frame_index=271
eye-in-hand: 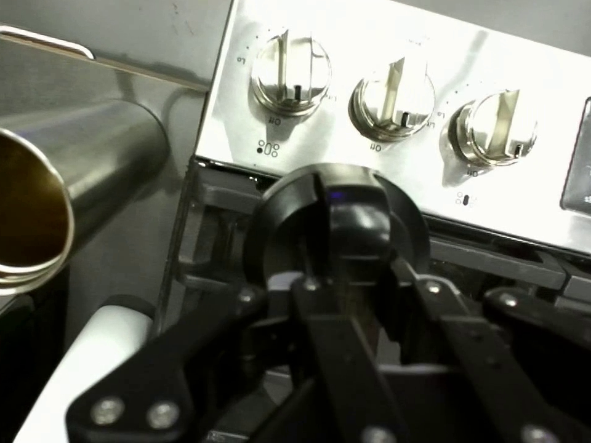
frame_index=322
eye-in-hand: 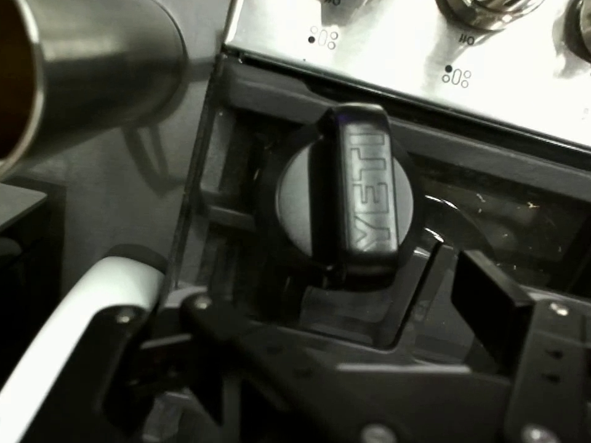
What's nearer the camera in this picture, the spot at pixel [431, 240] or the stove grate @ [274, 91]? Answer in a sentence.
Weighing the spot at pixel [431, 240] against the stove grate @ [274, 91] for camera distance, the nearer is the stove grate @ [274, 91].
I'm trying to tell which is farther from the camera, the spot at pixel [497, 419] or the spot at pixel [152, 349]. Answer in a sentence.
In this photo, of the spot at pixel [497, 419] and the spot at pixel [152, 349], the more distant one is the spot at pixel [152, 349].
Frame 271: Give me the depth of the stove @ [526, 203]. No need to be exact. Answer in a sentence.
Seen from the camera, the stove @ [526, 203] lies at a depth of 33 centimeters.
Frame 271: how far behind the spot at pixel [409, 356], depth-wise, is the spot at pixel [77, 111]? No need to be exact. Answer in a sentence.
Measured from the camera, the spot at pixel [77, 111] sits behind the spot at pixel [409, 356] by 11 centimeters.
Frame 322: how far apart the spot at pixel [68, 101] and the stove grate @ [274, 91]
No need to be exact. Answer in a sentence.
Between the spot at pixel [68, 101] and the stove grate @ [274, 91], the distance is 10 centimeters.
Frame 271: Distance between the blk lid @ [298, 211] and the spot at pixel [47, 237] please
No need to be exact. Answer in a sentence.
A string stretched from the blk lid @ [298, 211] to the spot at pixel [47, 237] would measure 16 centimeters.
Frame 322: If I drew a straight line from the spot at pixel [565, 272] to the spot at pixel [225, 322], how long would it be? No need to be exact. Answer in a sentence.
Going straight from the spot at pixel [565, 272] to the spot at pixel [225, 322] covers 29 centimeters.
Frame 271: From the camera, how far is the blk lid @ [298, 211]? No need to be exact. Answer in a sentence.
Seen from the camera, the blk lid @ [298, 211] lies at a depth of 17 centimeters.
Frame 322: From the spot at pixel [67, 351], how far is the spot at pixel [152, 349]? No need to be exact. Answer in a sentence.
A straight line from the spot at pixel [67, 351] to the spot at pixel [152, 349] would be 14 centimeters long.
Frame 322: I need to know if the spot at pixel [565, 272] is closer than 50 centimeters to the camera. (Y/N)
Y
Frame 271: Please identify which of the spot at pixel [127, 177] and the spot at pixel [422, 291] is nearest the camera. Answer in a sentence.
Depth-wise, of the spot at pixel [127, 177] and the spot at pixel [422, 291], the nearer is the spot at pixel [422, 291].
